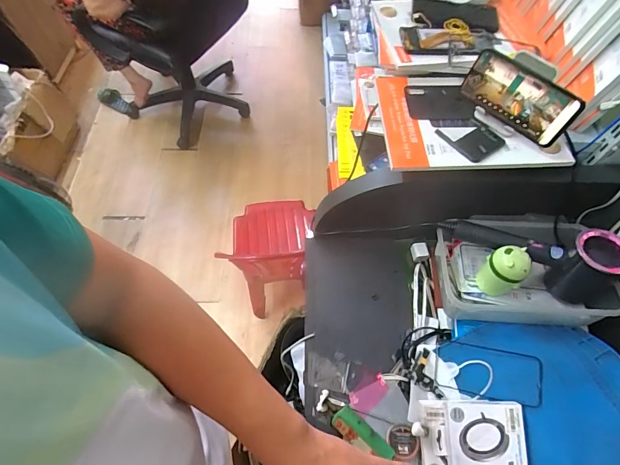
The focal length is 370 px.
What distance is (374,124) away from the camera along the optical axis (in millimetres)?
1079

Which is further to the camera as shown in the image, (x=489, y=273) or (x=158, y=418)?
(x=489, y=273)

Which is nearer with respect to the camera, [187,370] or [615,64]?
[187,370]

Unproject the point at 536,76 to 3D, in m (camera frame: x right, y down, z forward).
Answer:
(0.303, -0.208, 0.491)

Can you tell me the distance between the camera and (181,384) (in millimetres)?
365

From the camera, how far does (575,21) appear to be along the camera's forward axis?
579mm

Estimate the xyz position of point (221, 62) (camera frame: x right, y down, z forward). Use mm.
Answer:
(-522, -1002, 2160)

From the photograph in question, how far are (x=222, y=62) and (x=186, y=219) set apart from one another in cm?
102.8

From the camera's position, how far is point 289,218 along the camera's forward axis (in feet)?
4.299

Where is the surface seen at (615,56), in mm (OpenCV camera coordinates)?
(430, -248, 517)

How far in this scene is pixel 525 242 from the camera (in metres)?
0.554

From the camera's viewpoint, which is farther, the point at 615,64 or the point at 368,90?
the point at 368,90

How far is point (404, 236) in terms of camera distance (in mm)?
725

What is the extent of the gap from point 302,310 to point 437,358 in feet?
1.969

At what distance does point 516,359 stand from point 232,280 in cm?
115.3

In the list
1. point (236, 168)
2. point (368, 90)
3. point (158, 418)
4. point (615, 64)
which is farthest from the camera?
point (236, 168)

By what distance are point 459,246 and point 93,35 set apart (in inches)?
63.62

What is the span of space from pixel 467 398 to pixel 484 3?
0.670 m

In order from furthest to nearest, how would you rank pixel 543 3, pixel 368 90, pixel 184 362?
pixel 368 90, pixel 543 3, pixel 184 362

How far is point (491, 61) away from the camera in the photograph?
1.703 ft

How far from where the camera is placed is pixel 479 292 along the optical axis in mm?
589

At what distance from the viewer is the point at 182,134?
1881mm

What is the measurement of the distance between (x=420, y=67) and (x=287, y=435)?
1.861 feet
